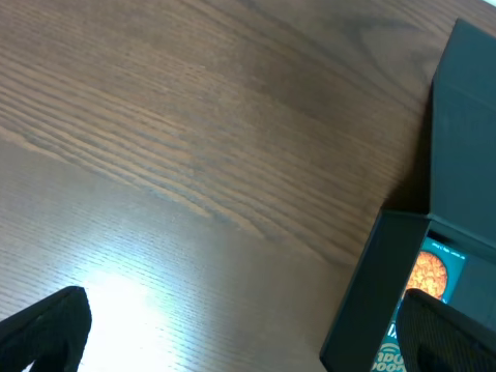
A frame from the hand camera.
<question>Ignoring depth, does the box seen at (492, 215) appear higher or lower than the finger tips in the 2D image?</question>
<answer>higher</answer>
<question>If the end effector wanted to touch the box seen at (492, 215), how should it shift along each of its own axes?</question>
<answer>24.4cm to the right, then 9.4cm down, then 20.7cm forward</answer>
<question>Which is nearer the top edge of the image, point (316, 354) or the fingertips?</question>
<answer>the fingertips</answer>
